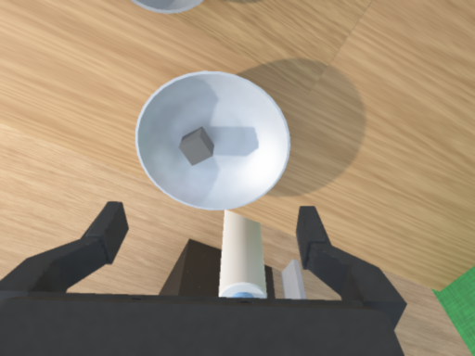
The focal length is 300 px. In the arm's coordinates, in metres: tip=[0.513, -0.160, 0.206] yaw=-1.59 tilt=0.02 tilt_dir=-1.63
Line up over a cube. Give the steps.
Cube: pixel (197, 146)
Going straight down, the gripper lands at: (227, 84)
Error right in the picture ≈ -0.038 m
Error up in the picture ≈ -0.073 m
Picture right, in the arm's axes = (cos(yaw), sin(yaw)) = (cos(-1.59), sin(-1.59)) = (-0.019, -1.000)
Picture up, in the arm's axes = (-sin(yaw), cos(yaw)) = (1.000, -0.019)
Move = error right · picture right + error up · picture up = -0.038 · (-0.019, -1.000) + (-0.073) · (1.000, -0.019) = (-0.072, 0.039) m
Goal = tip + move = (0.513, -0.160) + (-0.072, 0.039) = (0.441, -0.121) m
Distance to move = √((-0.072)² + 0.039²) = 0.082 m
Lined up before moving (within 0.02 m)? 0.082 ≥ 0.02, so no
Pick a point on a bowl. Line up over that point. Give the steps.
Bowl: pixel (233, 134)
Going straight down, the gripper lands at: (227, 84)
Error right in the picture ≈ 0.006 m
Error up in the picture ≈ -0.071 m
Picture right, in the arm's axes = (cos(yaw), sin(yaw)) = (cos(-1.59), sin(-1.59)) = (-0.019, -1.000)
Picture up, in the arm's axes = (-sin(yaw), cos(yaw)) = (1.000, -0.019)
Move = error right · picture right + error up · picture up = 0.006 · (-0.019, -1.000) + (-0.071) · (1.000, -0.019) = (-0.071, -0.005) m
Goal = tip + move = (0.513, -0.160) + (-0.071, -0.005) = (0.442, -0.165) m
Distance to move = √((-0.071)² + (-0.005)²) = 0.071 m
Lined up before moving (within 0.02 m)? 0.071 ≥ 0.02, so no
